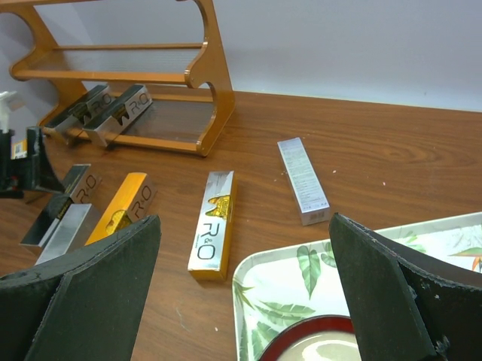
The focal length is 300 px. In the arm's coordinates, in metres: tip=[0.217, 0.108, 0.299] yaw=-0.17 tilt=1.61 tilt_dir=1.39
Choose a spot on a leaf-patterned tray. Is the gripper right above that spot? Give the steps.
Leaf-patterned tray: at (283, 286)
Spot straight below the gripper: (285, 352)
Gap right in the image ≈ 0.003 m
Gap up in the image ≈ 0.086 m
Image right, in the arm's axes = (cos(yaw), sin(yaw)) = (cos(-0.17), sin(-0.17)) = (0.986, -0.169)
Image up, in the arm's axes = (-sin(yaw), cos(yaw)) = (0.169, 0.986)
Move = gap right · image right + gap up · image up = 0.003 · (0.986, -0.169) + 0.086 · (0.169, 0.986) = (0.017, 0.084) m
New position = tip + move = (0.217, 0.108) + (0.017, 0.084) = (0.234, 0.192) m
Distance to move = √(0.017² + 0.084²) = 0.086 m
Lined up (within 0.02 m)? 0.086 ≥ 0.02, so no
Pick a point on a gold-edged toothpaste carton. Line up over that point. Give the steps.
Gold-edged toothpaste carton: at (209, 253)
Spot straight below the gripper: (285, 352)
Gap right in the image ≈ -0.097 m
Gap up in the image ≈ 0.125 m
Image right, in the arm's axes = (cos(yaw), sin(yaw)) = (cos(-0.17), sin(-0.17)) = (0.986, -0.169)
Image up, in the arm's axes = (-sin(yaw), cos(yaw)) = (0.169, 0.986)
Move = gap right · image right + gap up · image up = -0.097 · (0.986, -0.169) + 0.125 · (0.169, 0.986) = (-0.075, 0.140) m
New position = tip + move = (0.217, 0.108) + (-0.075, 0.140) = (0.142, 0.248) m
Distance to move = √((-0.075)² + 0.140²) = 0.159 m
Lined up already (within 0.02 m)? 0.159 ≥ 0.02, so no
